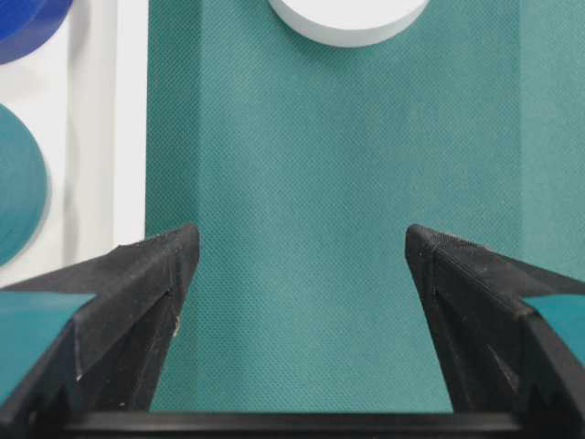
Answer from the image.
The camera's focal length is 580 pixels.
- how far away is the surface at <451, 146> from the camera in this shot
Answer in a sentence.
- It's 9.1 in away.
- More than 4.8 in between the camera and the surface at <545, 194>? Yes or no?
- yes
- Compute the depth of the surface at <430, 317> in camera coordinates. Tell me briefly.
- About 5.7 in from the camera.
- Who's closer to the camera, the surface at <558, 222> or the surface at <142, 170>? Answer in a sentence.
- The surface at <142, 170> is in front.
